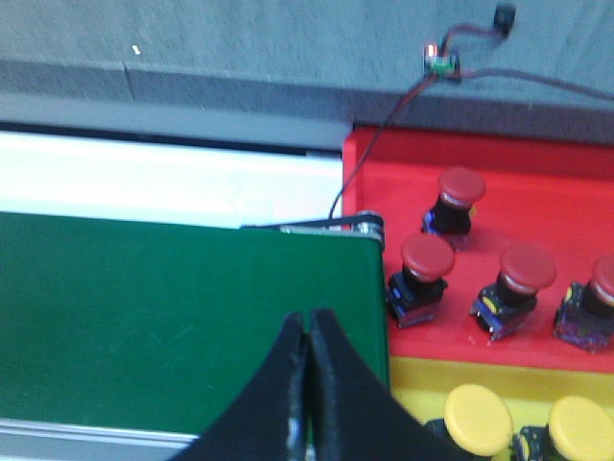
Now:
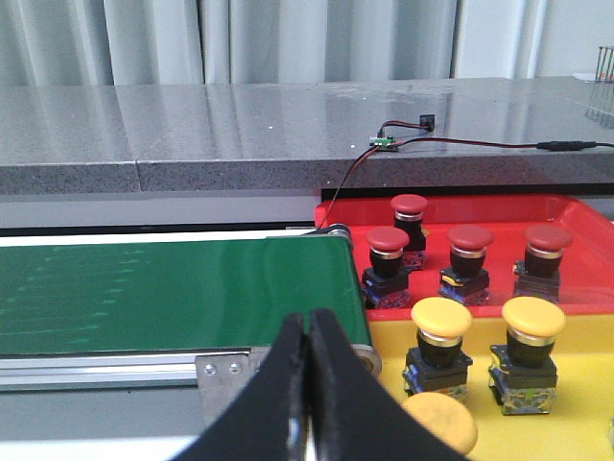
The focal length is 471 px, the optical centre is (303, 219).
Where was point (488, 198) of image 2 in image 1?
[556, 149]
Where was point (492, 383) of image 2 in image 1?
[511, 444]
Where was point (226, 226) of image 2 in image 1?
[237, 142]
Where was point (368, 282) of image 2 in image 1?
[396, 293]
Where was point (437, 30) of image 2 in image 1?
out of view
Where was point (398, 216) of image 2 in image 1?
[444, 197]
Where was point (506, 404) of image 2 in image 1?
out of view
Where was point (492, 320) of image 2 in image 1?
[528, 370]
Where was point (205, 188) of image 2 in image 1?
[212, 107]
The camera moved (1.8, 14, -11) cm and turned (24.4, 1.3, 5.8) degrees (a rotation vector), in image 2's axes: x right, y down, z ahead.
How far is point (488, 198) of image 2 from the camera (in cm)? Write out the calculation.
Same point in image 1: (556, 149)
Lens distortion: small
With the camera's turn undone = (556, 149) rotated by (-24.4, -1.3, -5.8) degrees = (548, 327)
Parallax in y = 327 − 198 = 129 px
Pixels from centre = 327 − 219 = 108 px
Depth = (focal length × move down − pixels from centre × move ahead) / parallax = (471 × 14 − 108 × (-11)) / 129 = (6594 − (-1188)) / 129 = 7782 / 129 = 60.3 cm
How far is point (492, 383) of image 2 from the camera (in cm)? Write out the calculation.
Same point in image 1: (511, 444)
Lens distortion: small
With the camera's turn undone = (511, 444) rotated by (-24.4, -1.3, -5.8) degrees = (616, 736)
Parallax in y = 736 − 383 = 353 px
Pixels from centre = 736 − 219 = 517 px
Depth = (focal length × move down − pixels from centre × move ahead) / parallax = (471 × 14 − 517 × (-11)) / 353 = (6594 − (-5687)) / 353 = 12281 / 353 = 34.8 cm
